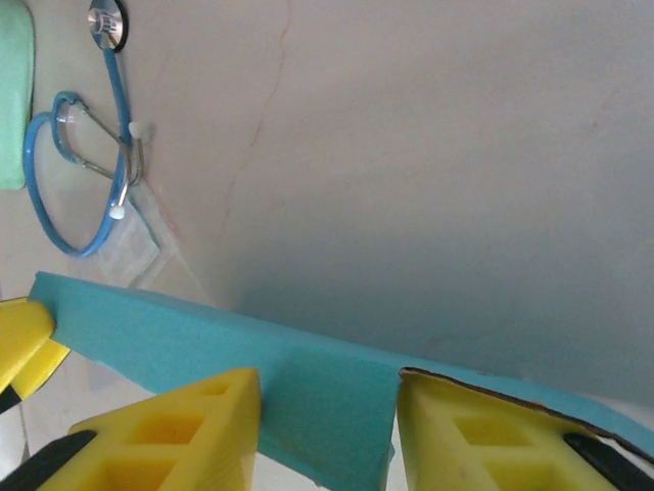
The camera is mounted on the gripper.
- the stethoscope distance along gripper axis: 31 cm
- left or right the stethoscope: Left
